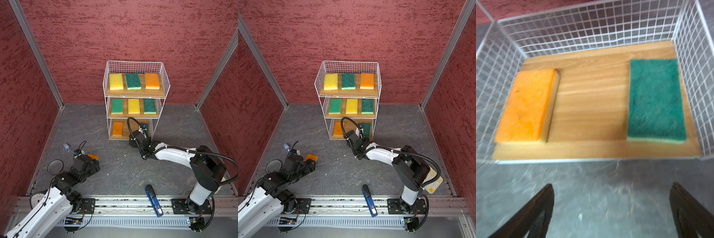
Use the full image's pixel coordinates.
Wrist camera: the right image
The object referred to as the orange sponge at 525,107 is roughly 11.6 cm long.
To grasp the green sponge at 656,98, the gripper must open about 6.8 cm.
Taking depth into account, the orange sponge at 525,107 and the green sponge at 656,98 are 18.9 cm apart.
